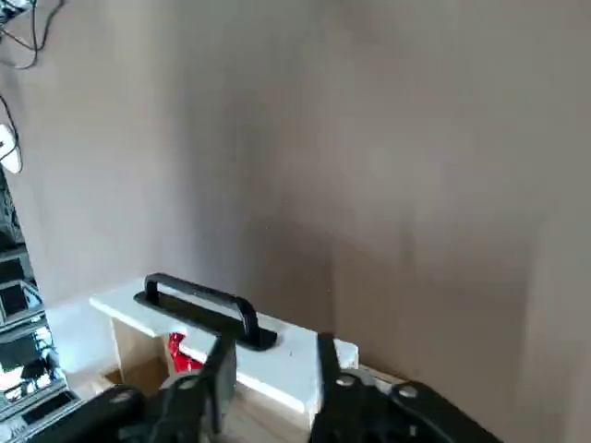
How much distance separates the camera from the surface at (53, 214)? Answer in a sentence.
The camera depth at the surface at (53, 214) is 965mm.
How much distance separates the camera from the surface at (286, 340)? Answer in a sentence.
The camera depth at the surface at (286, 340) is 315mm.
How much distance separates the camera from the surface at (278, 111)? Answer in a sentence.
The camera depth at the surface at (278, 111) is 425mm.
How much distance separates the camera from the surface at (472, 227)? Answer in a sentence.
The camera depth at the surface at (472, 227) is 326mm.
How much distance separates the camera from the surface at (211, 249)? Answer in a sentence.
The camera depth at the surface at (211, 249) is 574mm.
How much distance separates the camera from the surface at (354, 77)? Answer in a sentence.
The camera depth at the surface at (354, 77) is 359mm.
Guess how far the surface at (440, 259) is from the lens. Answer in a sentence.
In camera coordinates, the surface at (440, 259) has a depth of 352mm.
